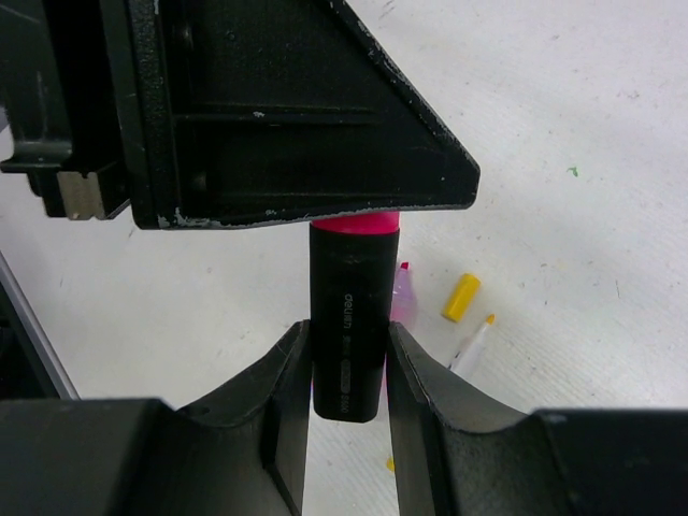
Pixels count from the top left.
> Can you tell if the spot at pixel column 444, row 59 is more than 70 centimeters away from the camera? Answer yes or no.
No.
> Can you tell if the black plastic barrel located at column 344, row 280 is more than 9 centimeters away from the camera? Answer yes or no.
Yes.
> Can you tell if the spot at pixel column 331, row 314 is more than 30 centimeters away from the camera? Answer yes or no.
No.
> Can you tell if the spot at pixel column 352, row 26 is more than 5 centimeters away from the camera? Answer yes or no.
Yes.
> Can you tell if the spot at pixel column 309, row 464 is more than 10 centimeters away from the camera? Answer yes or no.
Yes.
> Can you tell if the spot at pixel column 145, row 464 is more than 2 centimeters away from the camera? Answer yes or no.
Yes.
> From the camera, how far is the spot at pixel column 118, row 189? Use cm.
8.7 centimeters.
> I want to know how far the black plastic barrel located at column 344, row 280 is from the spot at pixel column 309, row 464. Use cm.
18.9 centimeters.
